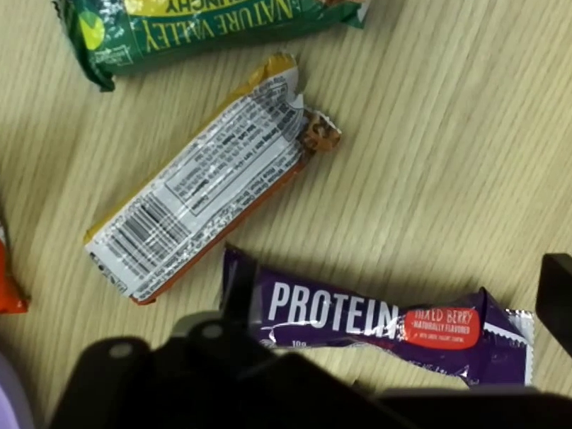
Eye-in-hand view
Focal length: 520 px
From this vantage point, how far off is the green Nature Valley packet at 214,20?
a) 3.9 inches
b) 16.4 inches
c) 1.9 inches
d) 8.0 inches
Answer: d
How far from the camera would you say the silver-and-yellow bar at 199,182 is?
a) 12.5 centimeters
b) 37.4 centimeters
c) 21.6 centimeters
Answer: c
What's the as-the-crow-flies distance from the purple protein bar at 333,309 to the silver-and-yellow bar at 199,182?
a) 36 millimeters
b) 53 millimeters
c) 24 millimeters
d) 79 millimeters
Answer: d
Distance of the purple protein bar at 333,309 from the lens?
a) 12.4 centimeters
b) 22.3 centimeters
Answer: b
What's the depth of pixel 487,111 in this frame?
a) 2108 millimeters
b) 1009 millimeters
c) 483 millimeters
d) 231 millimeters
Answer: d
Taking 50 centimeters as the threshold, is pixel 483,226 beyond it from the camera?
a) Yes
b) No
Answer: b
